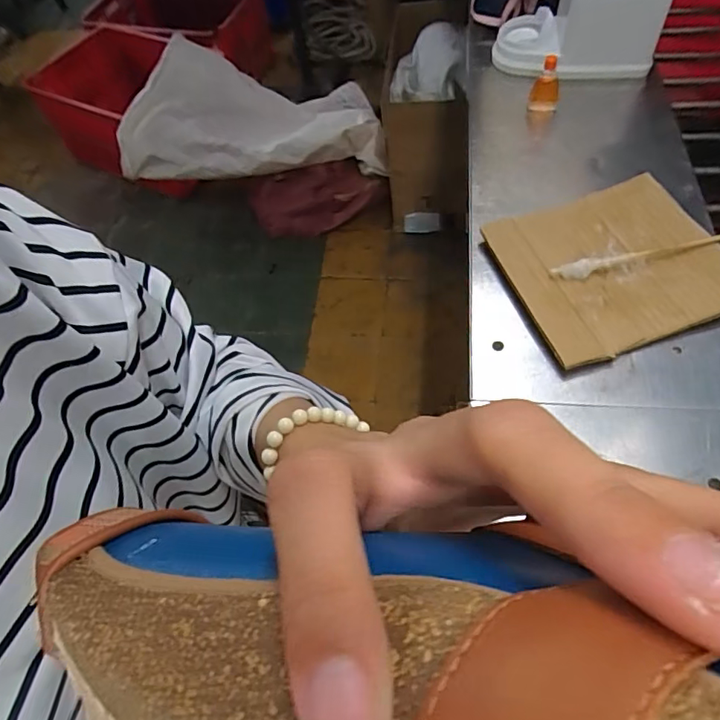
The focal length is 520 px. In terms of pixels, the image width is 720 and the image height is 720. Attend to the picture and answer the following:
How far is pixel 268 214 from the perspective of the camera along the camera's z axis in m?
1.700

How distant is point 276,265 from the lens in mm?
1752

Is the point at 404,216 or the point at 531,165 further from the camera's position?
the point at 404,216

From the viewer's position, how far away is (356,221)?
1665 millimetres

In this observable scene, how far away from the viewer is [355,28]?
6.977 ft

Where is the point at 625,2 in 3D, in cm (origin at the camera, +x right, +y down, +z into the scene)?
(30.0, -40.5, 58.3)

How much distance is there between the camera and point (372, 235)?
165.0 centimetres

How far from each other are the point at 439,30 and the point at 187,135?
0.753 m

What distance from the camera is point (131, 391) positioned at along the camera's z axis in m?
0.249

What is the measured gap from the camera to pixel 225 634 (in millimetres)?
96

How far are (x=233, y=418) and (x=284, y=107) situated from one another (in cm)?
164.6

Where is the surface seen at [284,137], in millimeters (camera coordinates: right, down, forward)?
(-236, -695, 1608)

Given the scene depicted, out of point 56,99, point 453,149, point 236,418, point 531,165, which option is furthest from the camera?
point 56,99

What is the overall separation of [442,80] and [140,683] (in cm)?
146.9

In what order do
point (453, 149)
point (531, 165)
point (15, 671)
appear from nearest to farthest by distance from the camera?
point (15, 671), point (531, 165), point (453, 149)

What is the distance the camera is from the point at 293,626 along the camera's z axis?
0.080 metres

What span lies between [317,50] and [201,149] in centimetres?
88.3

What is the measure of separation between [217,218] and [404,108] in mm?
801

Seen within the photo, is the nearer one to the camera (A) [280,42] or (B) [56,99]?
(B) [56,99]

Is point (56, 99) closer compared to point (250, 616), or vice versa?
point (250, 616)

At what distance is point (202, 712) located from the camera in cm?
8.9

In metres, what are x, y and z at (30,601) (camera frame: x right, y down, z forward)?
(-0.133, 0.097, 0.208)

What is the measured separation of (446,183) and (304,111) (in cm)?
65.6
